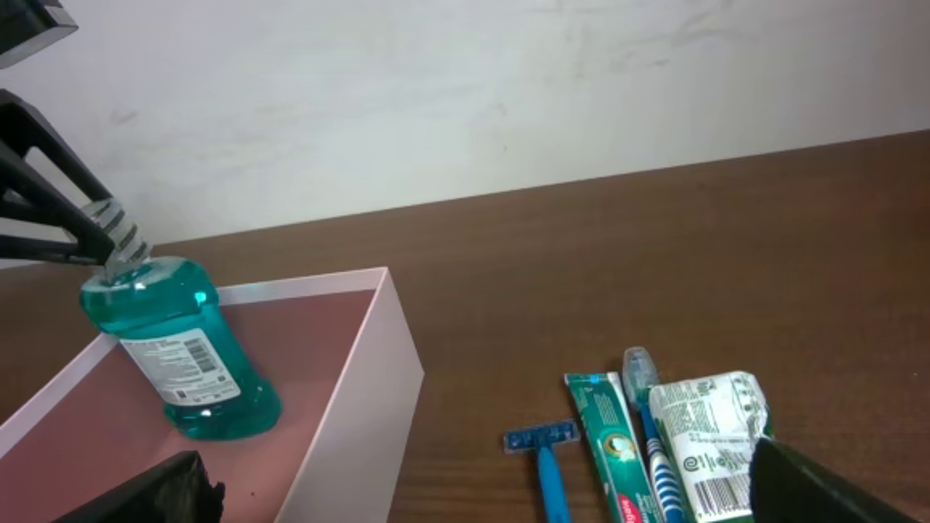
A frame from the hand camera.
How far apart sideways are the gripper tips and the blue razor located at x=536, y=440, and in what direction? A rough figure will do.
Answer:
0.04 m to the right
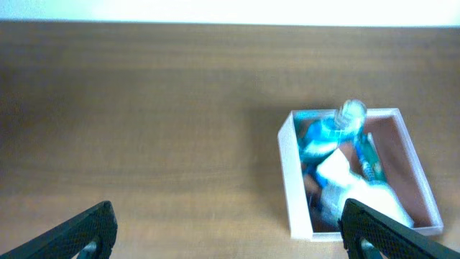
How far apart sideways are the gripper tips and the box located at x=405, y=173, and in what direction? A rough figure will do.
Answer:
0.29 m to the right
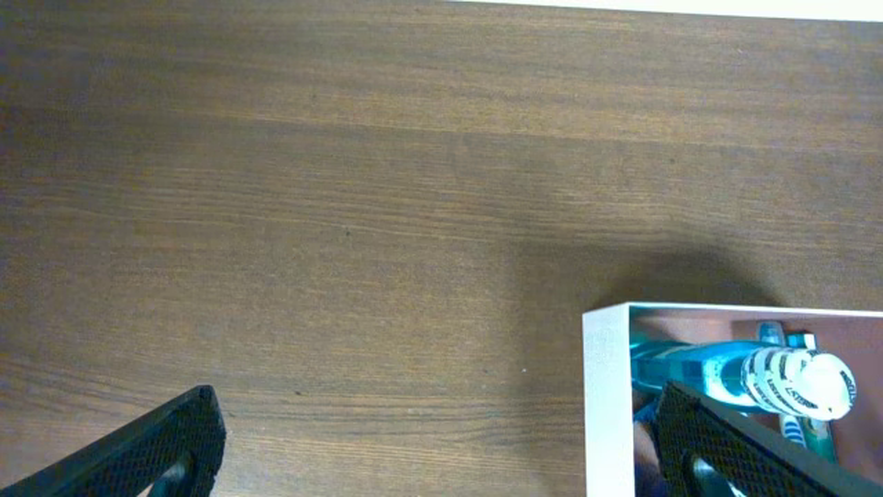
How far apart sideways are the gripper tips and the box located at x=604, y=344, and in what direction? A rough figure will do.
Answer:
0.12 m to the right
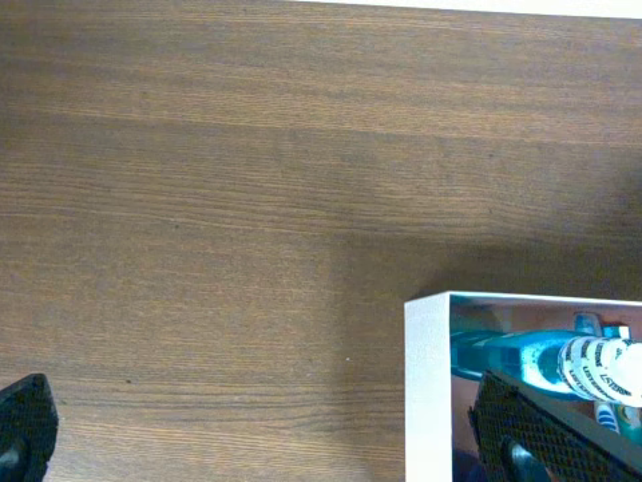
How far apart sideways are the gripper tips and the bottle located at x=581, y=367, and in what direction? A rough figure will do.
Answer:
0.16 m to the right
